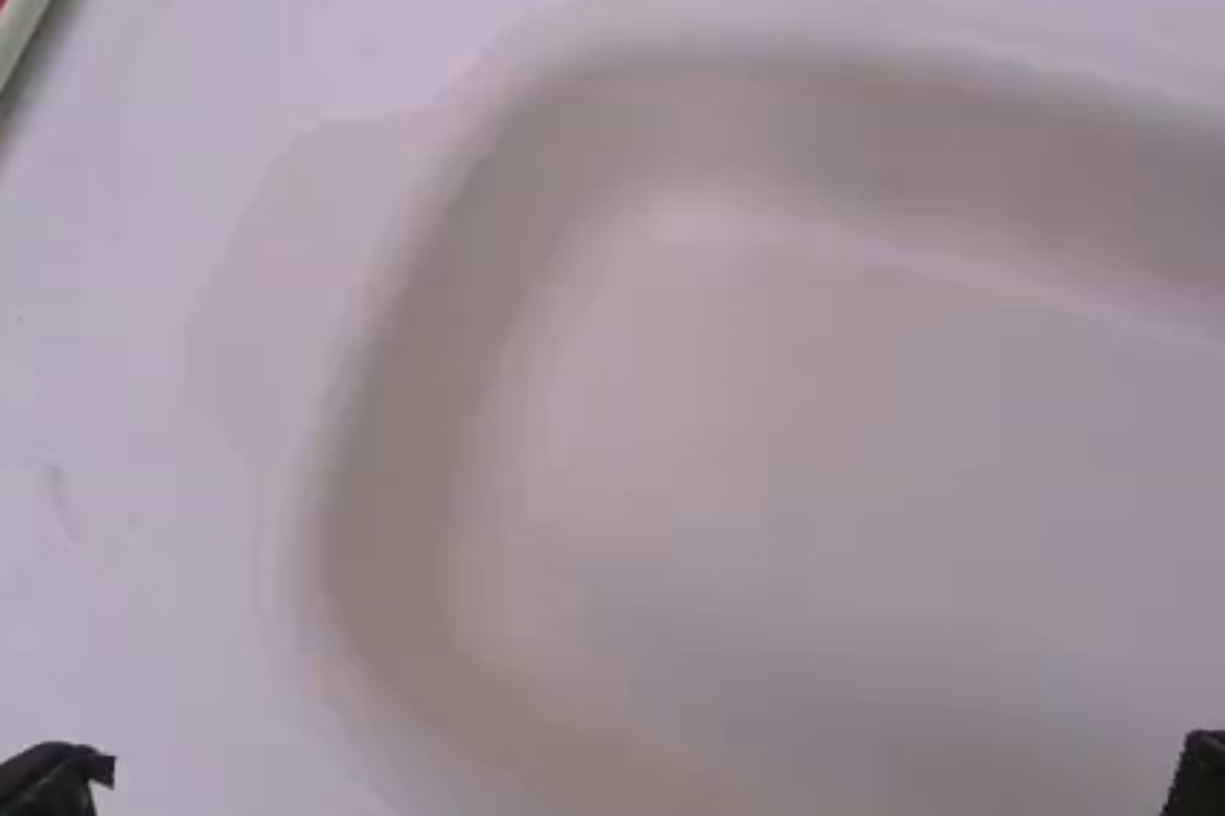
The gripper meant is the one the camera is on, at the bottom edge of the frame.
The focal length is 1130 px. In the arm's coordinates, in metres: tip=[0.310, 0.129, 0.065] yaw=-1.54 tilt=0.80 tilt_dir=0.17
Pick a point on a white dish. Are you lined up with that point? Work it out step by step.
White dish: at (860, 493)
Spot straight below the gripper: (730, 796)
Error right in the image ≈ 0.025 m
Error up in the image ≈ 0.050 m
Image right, in the arm's axes = (cos(yaw), sin(yaw)) = (cos(-1.54), sin(-1.54)) = (0.031, -1.000)
Image up, in the arm's axes = (-sin(yaw), cos(yaw)) = (1.000, 0.031)
Move = error right × image right + error up × image up = 0.025 × (0.031, -1.000) + 0.050 × (1.000, 0.031) = (0.051, -0.023) m
Target = tip + move = (0.310, 0.129) + (0.051, -0.023) = (0.361, 0.106) m
Distance to move = √(0.051² + (-0.023)²) = 0.056 m
Lined up (within 0.02 m)? 0.056 ≥ 0.02, so no
